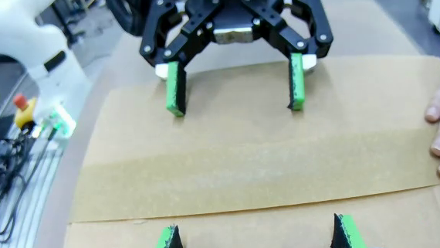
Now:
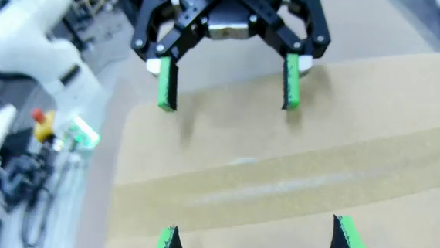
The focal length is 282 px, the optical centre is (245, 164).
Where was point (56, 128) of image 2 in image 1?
[36, 115]
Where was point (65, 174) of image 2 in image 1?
[41, 162]
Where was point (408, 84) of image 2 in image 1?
[398, 81]
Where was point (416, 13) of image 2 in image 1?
[407, 29]
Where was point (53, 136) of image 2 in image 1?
[33, 122]
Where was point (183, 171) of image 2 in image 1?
[154, 154]
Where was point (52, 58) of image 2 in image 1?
[37, 41]
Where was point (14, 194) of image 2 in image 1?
out of view
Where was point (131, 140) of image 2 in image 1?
[104, 120]
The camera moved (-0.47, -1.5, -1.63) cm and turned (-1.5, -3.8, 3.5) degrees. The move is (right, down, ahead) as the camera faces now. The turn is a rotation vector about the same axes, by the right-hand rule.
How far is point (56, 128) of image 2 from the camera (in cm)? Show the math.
Match in image 1: (36, 115)
Lens distortion: too large to triangulate
Estimated depth ≈ 59.5 cm
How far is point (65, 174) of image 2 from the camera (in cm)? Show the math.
Match in image 1: (41, 162)
Lens distortion: too large to triangulate
Estimated depth ≈ 60.2 cm
